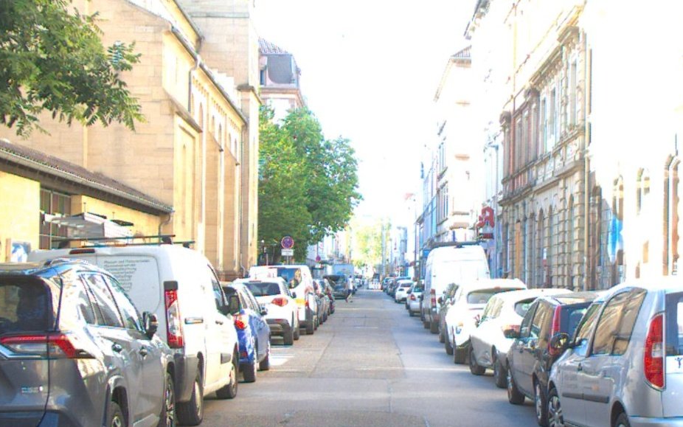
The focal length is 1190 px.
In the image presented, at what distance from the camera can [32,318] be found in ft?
24.6

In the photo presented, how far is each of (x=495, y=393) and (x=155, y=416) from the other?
897 cm

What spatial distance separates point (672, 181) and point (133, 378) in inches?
680

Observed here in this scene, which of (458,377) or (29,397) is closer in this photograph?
(29,397)

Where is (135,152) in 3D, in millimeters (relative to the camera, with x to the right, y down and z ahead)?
(-6391, -1804, 37446)

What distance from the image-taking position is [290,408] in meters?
15.1

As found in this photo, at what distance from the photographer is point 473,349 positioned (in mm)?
21377

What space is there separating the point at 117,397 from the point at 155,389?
1.24 meters

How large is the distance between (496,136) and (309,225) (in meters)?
22.7

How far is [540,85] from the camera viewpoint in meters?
41.0

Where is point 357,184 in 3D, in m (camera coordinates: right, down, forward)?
(1.07, -1.77, 78.49)

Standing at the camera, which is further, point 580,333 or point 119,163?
point 119,163

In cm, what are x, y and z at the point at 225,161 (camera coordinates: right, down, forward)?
(-521, -221, 5405)

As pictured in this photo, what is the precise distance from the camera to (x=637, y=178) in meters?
26.4

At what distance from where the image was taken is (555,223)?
37696 millimetres

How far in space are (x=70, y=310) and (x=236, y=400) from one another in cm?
836

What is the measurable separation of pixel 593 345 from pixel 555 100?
29495 millimetres

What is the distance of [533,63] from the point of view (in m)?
43.7

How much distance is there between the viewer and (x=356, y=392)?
680 inches

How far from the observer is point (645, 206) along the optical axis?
1032 inches

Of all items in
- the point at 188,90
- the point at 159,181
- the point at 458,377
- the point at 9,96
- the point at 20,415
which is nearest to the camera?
the point at 20,415

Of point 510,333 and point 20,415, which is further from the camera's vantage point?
point 510,333

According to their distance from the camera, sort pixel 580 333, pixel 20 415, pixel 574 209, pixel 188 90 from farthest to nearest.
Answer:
1. pixel 188 90
2. pixel 574 209
3. pixel 580 333
4. pixel 20 415
